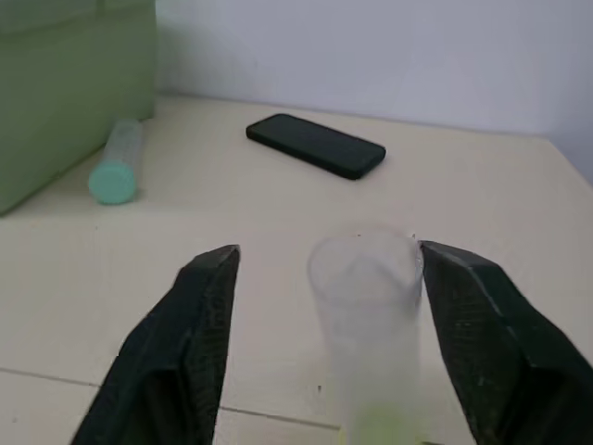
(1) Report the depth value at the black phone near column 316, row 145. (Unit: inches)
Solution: Looks like 17.0 in.
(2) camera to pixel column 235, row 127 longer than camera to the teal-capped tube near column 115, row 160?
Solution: yes
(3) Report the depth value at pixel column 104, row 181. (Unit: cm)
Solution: Pixel column 104, row 181 sits about 31.0 cm away.
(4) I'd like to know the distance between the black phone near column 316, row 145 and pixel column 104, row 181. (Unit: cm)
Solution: Around 23.1 cm.
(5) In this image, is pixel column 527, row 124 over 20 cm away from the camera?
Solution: yes
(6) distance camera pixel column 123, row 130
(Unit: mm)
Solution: Estimated at 388 mm.
